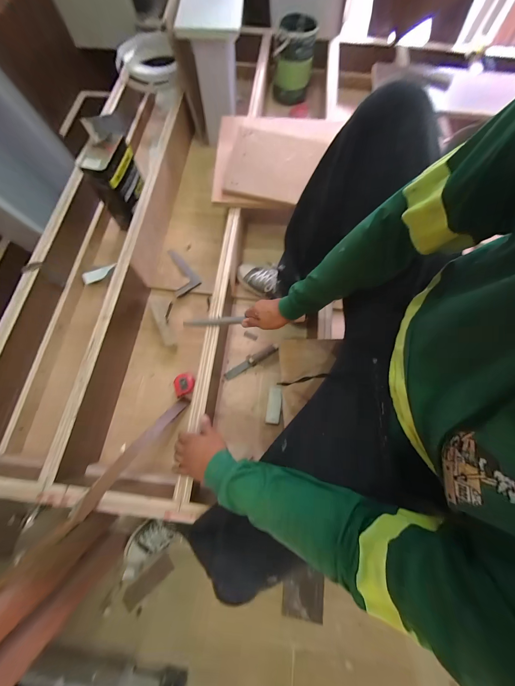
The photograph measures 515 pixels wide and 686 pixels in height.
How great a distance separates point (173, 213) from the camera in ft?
3.05

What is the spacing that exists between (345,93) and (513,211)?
140.4 centimetres

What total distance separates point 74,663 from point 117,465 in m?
0.60

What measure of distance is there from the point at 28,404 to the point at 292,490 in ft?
2.49

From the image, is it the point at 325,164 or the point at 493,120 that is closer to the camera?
the point at 493,120

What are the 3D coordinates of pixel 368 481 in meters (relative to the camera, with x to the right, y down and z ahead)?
(0.179, 0.223, 0.373)

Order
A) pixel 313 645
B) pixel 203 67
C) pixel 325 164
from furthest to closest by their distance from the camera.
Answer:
pixel 203 67 → pixel 313 645 → pixel 325 164

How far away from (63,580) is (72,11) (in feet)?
7.04

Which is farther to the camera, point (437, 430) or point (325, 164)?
point (325, 164)

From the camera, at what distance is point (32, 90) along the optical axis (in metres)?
1.04

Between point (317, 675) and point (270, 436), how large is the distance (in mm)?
750

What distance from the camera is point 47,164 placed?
0.77 m

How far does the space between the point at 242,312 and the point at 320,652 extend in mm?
1087

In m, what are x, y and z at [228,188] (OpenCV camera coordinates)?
(-0.088, -0.463, 0.698)

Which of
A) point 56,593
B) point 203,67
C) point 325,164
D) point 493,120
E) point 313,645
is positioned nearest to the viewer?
point 493,120

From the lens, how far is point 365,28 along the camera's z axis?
1540 millimetres

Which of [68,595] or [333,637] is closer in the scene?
[68,595]

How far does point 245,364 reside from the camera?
2.383 ft

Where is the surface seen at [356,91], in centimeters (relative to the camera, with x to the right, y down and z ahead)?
(46.0, -117.1, 108.1)

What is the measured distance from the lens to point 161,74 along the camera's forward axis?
0.83 meters

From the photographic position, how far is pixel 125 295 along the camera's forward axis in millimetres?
743

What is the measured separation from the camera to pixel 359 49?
0.94 metres

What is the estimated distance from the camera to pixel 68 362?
74.2cm
